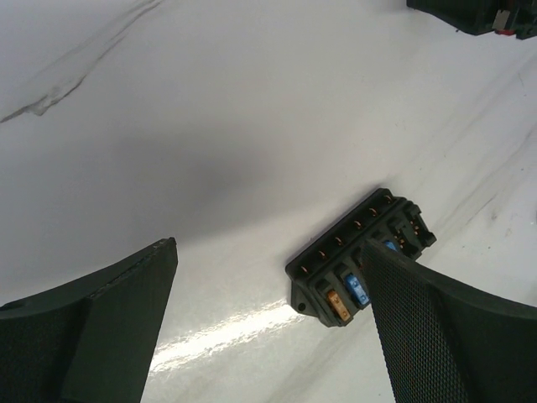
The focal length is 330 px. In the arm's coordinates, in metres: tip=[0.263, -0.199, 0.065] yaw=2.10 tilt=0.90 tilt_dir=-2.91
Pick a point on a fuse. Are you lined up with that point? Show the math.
Fuse: at (334, 300)
Spot straight below the gripper: (225, 228)
Offset right in the picture: about 0.057 m
Offset up in the picture: about -0.040 m
Picture right, in the arm's axes = (cos(yaw), sin(yaw)) = (cos(2.10), sin(2.10)) = (-0.505, 0.863)
Picture up, in the arm's axes = (-sin(yaw), cos(yaw)) = (-0.863, -0.505)
Move = offset right * picture right + offset up * picture up = 0.057 * (-0.505, 0.863) + (-0.040) * (-0.863, -0.505) = (0.006, 0.069) m
Target = tip + move = (0.263, -0.199) + (0.006, 0.069) = (0.269, -0.130) m
Distance to move = sqrt(0.006^2 + 0.069^2) = 0.069 m
Lined up (within 0.02 m)? 0.069 >= 0.02, so no
